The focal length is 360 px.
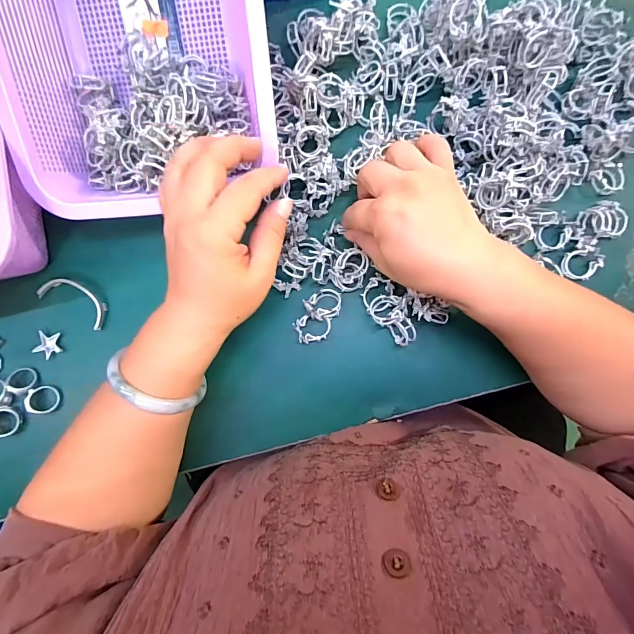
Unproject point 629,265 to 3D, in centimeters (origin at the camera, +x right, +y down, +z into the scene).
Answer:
(26.8, -4.4, 31.0)

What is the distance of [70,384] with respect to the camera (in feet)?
1.028

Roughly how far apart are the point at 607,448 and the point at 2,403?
1.524ft

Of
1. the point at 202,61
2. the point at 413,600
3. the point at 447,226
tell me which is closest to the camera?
the point at 413,600

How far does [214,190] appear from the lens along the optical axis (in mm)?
219

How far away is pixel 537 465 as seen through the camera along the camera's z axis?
215 mm

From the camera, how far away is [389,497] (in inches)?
8.06

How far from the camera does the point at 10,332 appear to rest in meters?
0.319

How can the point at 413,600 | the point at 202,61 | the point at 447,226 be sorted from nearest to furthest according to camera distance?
the point at 413,600 → the point at 447,226 → the point at 202,61

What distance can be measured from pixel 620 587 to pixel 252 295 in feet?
0.766

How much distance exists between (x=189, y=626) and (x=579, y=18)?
0.507 metres

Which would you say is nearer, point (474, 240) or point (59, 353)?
point (474, 240)

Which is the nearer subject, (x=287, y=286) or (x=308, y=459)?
(x=308, y=459)

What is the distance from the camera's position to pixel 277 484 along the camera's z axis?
0.741 feet

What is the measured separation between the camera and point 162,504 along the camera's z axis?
0.275 metres

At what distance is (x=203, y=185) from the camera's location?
0.217 m

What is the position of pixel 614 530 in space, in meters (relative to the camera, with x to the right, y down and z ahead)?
(0.143, 0.102, 0.173)

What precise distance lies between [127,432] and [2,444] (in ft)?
0.489

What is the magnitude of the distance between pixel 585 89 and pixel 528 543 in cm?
35.3

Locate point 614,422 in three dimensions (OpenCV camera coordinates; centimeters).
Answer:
(20.2, 7.2, 24.5)

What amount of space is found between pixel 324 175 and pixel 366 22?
14.3 cm

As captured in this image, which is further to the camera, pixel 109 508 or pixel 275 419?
pixel 275 419

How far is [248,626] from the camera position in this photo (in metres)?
0.159
